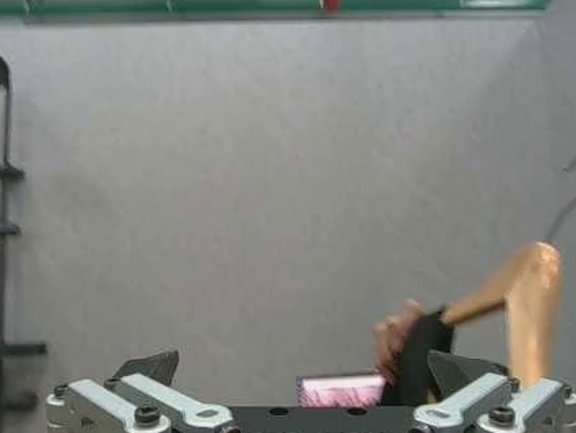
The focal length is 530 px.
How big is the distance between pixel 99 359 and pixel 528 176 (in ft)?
5.055

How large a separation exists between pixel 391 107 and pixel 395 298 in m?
0.651

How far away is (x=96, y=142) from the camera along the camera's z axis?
69.18 inches

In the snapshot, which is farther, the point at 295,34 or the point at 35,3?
the point at 35,3

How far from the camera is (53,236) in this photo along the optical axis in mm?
1694

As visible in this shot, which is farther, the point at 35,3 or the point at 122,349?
the point at 35,3

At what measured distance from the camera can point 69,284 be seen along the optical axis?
1.669m

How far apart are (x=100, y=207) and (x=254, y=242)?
0.515 m

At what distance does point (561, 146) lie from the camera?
5.857 ft

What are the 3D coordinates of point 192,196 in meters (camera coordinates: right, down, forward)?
(-0.313, -0.064, 1.745)

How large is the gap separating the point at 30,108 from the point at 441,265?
1.464 meters

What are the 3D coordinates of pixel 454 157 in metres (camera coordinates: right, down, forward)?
(0.569, -0.200, 1.824)

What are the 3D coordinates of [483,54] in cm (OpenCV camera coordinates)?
(68.8, -56.9, 189.6)

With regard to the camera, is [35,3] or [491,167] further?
[35,3]

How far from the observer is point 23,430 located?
1581mm

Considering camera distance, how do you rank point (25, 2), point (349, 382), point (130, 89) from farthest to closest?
point (25, 2)
point (130, 89)
point (349, 382)

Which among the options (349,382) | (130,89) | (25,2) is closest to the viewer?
(349,382)

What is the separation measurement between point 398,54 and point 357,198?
53.6cm

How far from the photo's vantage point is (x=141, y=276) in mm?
1688

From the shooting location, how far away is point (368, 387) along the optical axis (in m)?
1.487

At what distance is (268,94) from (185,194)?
0.443m

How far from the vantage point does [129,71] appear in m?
1.808

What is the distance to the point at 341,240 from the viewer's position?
1.750 metres
